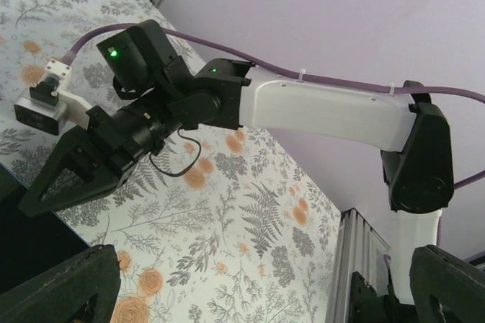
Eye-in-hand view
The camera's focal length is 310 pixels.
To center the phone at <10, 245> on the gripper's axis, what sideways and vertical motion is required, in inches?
9 in to the left and 5 in down.
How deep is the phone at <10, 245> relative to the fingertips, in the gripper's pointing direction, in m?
About 0.13 m.
